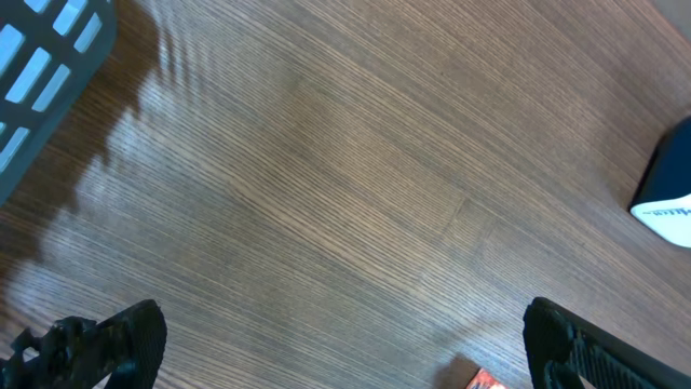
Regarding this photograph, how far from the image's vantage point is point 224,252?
0.802 ft

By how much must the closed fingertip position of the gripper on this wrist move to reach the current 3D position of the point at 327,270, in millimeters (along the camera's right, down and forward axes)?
(-14, 23, 168)

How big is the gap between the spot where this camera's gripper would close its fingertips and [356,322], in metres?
0.18

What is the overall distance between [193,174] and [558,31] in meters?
0.34

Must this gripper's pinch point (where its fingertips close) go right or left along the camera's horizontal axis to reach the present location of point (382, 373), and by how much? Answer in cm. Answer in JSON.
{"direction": "right", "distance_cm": 2.9}

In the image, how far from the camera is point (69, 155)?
0.726 ft

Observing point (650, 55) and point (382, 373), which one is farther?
point (650, 55)

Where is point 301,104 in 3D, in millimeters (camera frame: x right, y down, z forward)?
(-34, -68, 260)

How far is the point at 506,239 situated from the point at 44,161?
1.134 ft

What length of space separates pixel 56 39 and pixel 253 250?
0.16 m

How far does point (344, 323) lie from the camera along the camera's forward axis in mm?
266

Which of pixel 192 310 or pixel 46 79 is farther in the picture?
pixel 192 310

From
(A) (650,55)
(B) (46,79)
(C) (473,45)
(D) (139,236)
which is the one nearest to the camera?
(B) (46,79)

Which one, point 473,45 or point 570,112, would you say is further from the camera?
point 570,112

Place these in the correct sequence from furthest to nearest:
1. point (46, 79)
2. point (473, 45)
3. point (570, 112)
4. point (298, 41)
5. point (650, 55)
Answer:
point (650, 55) > point (570, 112) > point (473, 45) > point (298, 41) > point (46, 79)

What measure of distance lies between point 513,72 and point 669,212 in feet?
0.62

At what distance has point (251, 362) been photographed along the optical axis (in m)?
0.25

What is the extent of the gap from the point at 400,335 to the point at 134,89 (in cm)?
26.2

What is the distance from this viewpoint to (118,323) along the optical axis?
0.08m

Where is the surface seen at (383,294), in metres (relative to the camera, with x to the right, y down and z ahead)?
(0.029, 0.078, 0.274)

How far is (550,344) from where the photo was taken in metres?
0.08

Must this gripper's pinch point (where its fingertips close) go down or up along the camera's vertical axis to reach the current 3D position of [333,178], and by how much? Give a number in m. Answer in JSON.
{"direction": "up", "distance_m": 0.046}

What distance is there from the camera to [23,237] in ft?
0.70

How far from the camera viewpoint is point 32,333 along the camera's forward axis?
8.47 inches

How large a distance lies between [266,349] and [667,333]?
39.7 centimetres

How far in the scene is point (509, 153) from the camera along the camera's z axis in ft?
1.01

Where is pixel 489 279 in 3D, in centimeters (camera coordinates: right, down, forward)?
(12.2, 7.2, 30.0)
